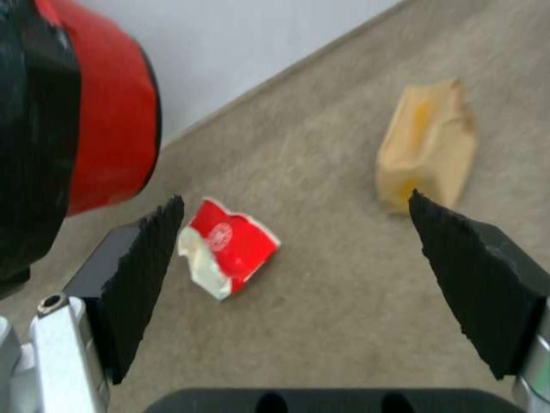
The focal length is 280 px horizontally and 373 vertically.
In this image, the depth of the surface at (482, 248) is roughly 8.5 cm.
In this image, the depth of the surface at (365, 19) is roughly 63.3 cm.
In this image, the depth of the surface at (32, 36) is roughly 21.3 cm.
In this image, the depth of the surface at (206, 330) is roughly 38.0 cm.
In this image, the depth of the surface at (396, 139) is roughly 38.6 cm.
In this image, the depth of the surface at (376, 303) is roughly 35.3 cm.
